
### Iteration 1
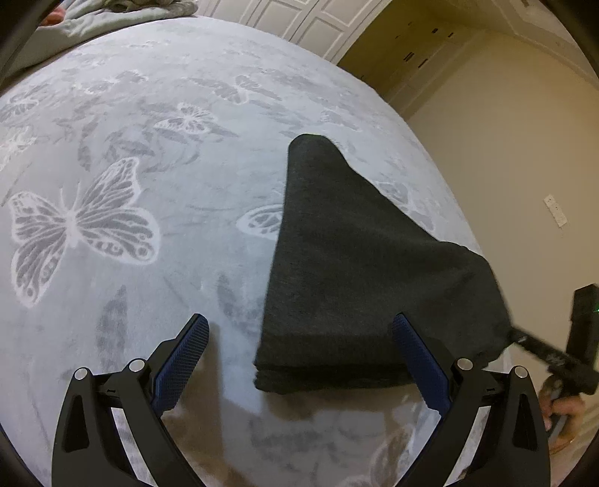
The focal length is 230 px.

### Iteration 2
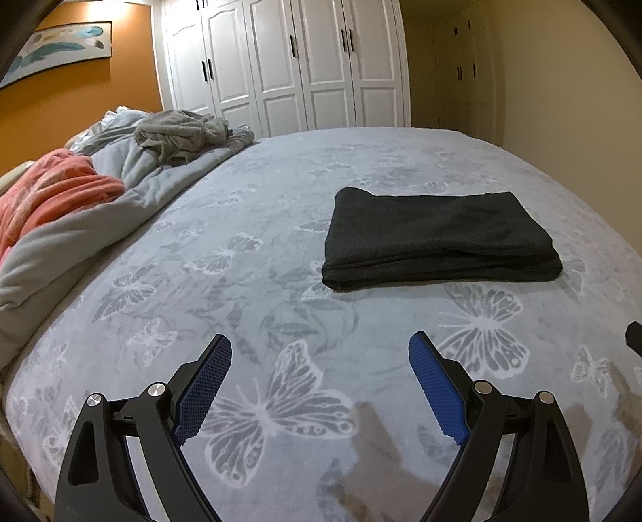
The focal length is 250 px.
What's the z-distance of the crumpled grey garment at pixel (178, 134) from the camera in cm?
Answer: 91.9
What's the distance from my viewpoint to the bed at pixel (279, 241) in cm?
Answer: 36.3
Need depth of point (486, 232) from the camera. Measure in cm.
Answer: 25.9
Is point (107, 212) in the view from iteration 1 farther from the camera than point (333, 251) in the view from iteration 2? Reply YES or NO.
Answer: NO
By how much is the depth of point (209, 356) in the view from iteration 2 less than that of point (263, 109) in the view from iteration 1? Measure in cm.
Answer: 18.8
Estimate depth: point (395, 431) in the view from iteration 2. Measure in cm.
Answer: 13.9
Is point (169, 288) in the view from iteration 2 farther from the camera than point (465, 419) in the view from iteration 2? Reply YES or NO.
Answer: YES
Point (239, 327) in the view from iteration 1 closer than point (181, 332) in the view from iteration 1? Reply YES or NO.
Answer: NO
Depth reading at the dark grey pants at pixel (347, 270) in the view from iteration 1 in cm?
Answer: 15.7
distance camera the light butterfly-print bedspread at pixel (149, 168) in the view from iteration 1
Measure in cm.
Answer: 14.5
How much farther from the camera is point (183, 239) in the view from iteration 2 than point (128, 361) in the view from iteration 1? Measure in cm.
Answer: 34.4
